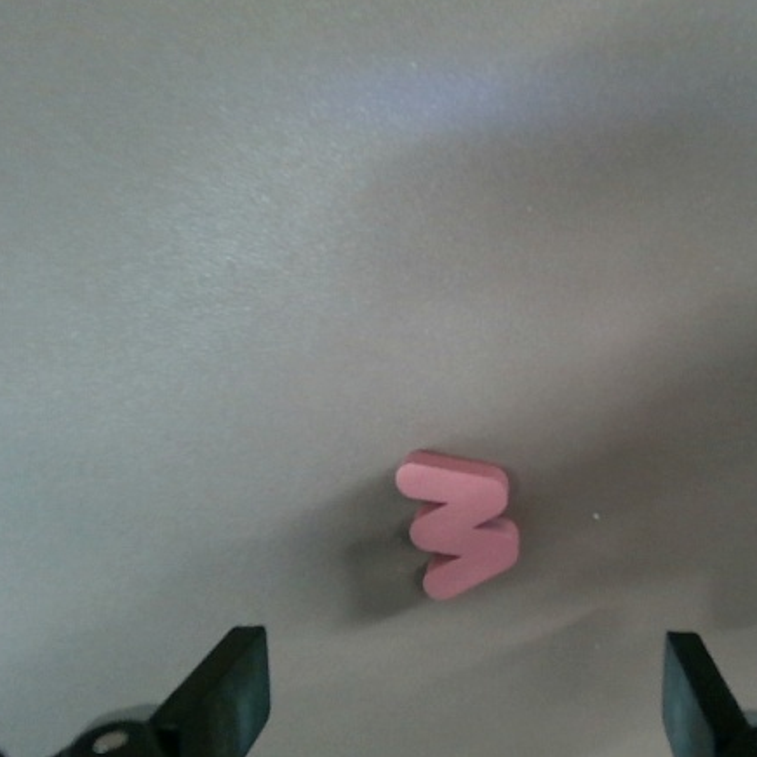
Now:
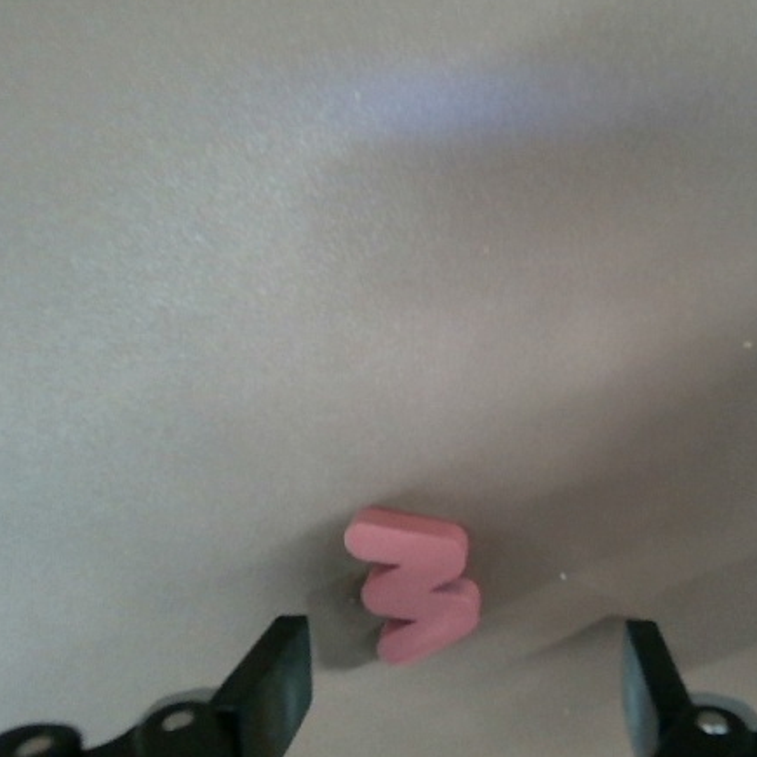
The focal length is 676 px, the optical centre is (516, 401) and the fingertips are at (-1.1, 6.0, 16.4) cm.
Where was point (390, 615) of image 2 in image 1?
[437, 550]
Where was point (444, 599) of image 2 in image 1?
[487, 535]
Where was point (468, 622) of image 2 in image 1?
[510, 557]
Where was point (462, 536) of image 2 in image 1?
[503, 477]
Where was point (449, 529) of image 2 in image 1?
[492, 471]
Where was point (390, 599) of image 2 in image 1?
[436, 536]
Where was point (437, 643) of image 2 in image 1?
[479, 577]
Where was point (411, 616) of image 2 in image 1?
[456, 552]
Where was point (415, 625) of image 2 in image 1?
[459, 560]
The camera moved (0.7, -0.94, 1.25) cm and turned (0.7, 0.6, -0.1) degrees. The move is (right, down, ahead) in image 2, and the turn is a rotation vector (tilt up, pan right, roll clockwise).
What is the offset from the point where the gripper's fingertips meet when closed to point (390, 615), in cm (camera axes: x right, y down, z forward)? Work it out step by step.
Match in image 1: (437, 550)
Lens distortion: small
With the camera's turn undone = (437, 550) rotated by (-0.7, -0.6, 0.1) degrees = (429, 559)
Shift in y = 559 - 615 = -56 px
Pixels from centre = 559 - 401 = 158 px
Depth = (focal length × move down - pixels from centre × move ahead) / shift = (676 × (-0.94) - 158 × 1.25) / (-56) = (-635.44 - 197.5) / (-56) = -832.94 / (-56) = 14.9 cm
Right of the camera = (x - centre x) × depth / focal length = (390 - 516) × 14.9 / 676 = -2.8 cm
Down from the camera = (y - centre y) × depth / focal length = (615 - 401) × 14.9 / 676 = 4.7 cm
From the fingertips = (right, down, depth) - fingertips = (-2.8, 4.7, 14.9) - (-1.1, 6.0, 16.4) = (-1.7, -1.3, -1.5) cm
Between the fingers? maybe
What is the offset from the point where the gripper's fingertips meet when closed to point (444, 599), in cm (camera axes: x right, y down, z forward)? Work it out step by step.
Match in image 1: (487, 535)
Lens distortion: small
With the camera's turn undone = (487, 535) rotated by (-0.7, -0.6, 0.1) degrees = (480, 544)
Shift in y = 544 - 599 = -55 px
Pixels from centre = 544 - 401 = 143 px
Depth = (focal length × move down - pixels from centre × move ahead) / shift = (676 × (-0.94) - 143 × 1.25) / (-55) = (-635.44 - 178.75) / (-55) = -814.19 / (-55) = 14.8 cm
Right of the camera = (x - centre x) × depth / focal length = (444 - 516) × 14.8 / 676 = -1.6 cm
Down from the camera = (y - centre y) × depth / focal length = (599 - 401) × 14.8 / 676 = 4.3 cm
From the fingertips = (right, down, depth) - fingertips = (-1.6, 4.3, 14.8) - (-1.1, 6.0, 16.4) = (-0.5, -1.7, -1.6) cm
Between the fingers? maybe
